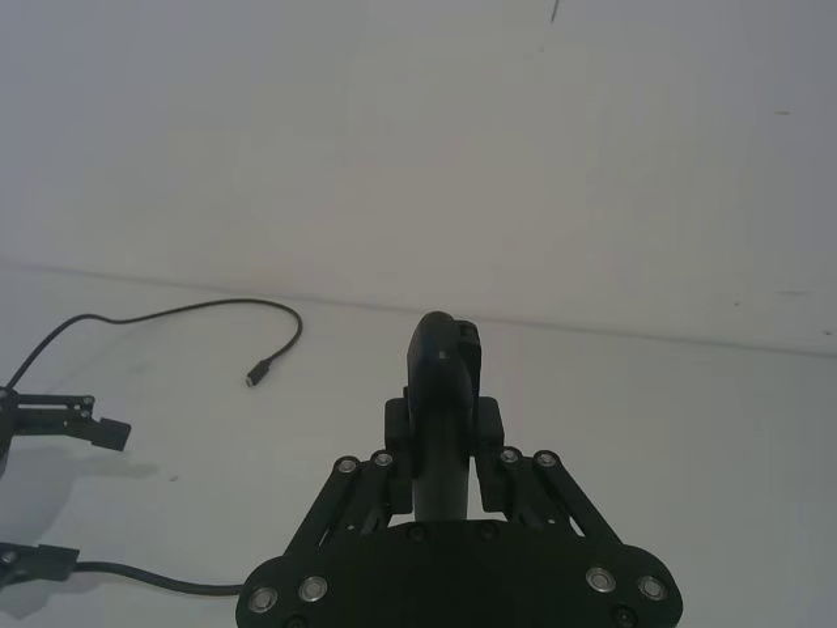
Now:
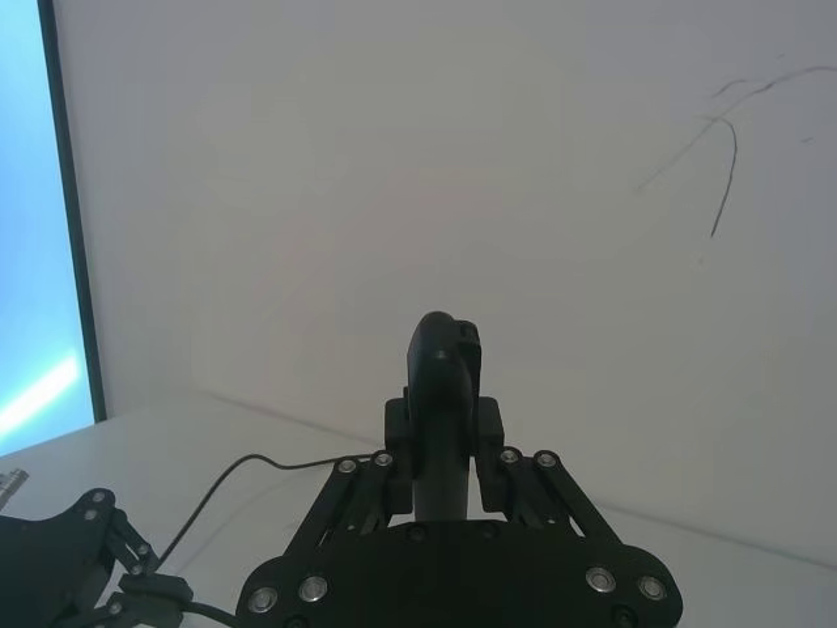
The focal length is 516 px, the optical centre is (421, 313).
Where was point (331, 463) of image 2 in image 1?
[178, 313]
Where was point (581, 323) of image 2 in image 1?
[428, 130]
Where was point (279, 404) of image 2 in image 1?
[110, 265]
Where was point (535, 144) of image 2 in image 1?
out of view
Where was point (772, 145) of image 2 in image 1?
out of view
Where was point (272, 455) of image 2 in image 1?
[106, 313]
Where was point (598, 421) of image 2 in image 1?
[451, 235]
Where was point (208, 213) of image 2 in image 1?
out of view
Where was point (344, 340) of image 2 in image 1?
[174, 178]
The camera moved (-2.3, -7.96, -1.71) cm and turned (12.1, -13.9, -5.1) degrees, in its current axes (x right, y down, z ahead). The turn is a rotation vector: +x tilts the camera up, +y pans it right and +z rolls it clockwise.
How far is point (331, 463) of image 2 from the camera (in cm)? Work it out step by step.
Match in image 1: (178, 313)
Lens distortion: small
Without the rotation = (178, 313) rotated by (-12.1, 13.9, 5.1) degrees = (311, 404)
Disparity in y = 404 - 463 = -59 px
Pixels from centre = 404 - 313 = 91 px
Depth = (focal length * move down - pixels from centre * move ahead) / disparity = (516 * (-7.96) - 91 * (-1.71)) / (-59) = (-4107.36 - (-155.61)) / (-59) = -3951.75 / (-59) = 67.0 cm
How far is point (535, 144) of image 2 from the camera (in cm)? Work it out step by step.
Match in image 1: out of view, so can't triangulate
Depth ~ 52.3 cm
